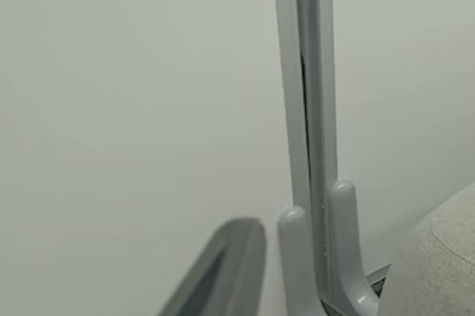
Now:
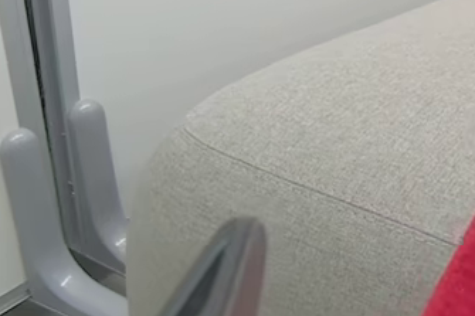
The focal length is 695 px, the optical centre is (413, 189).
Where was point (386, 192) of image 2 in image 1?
out of view
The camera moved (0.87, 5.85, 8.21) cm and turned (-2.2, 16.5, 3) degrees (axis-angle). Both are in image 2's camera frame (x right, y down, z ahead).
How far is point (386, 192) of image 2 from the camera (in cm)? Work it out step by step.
In image 1: out of view, so can't triangulate
Estimated depth ≈ 39.9 cm
